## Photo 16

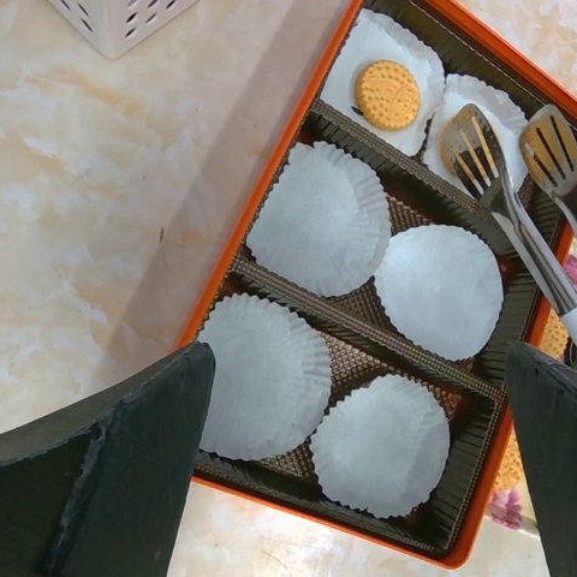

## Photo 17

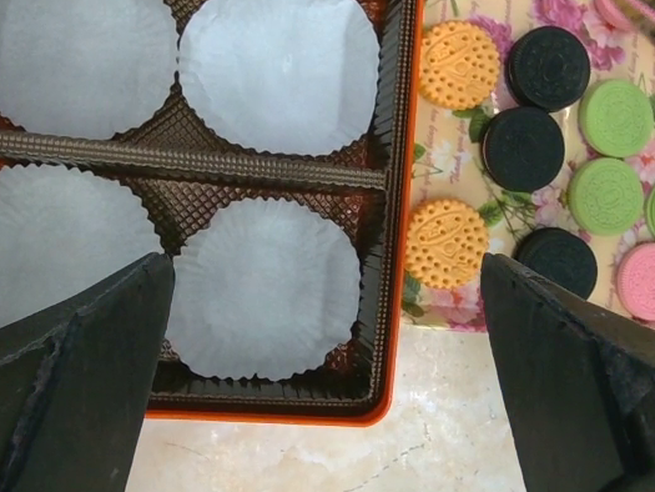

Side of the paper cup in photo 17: left.
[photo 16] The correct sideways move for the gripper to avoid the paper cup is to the left.
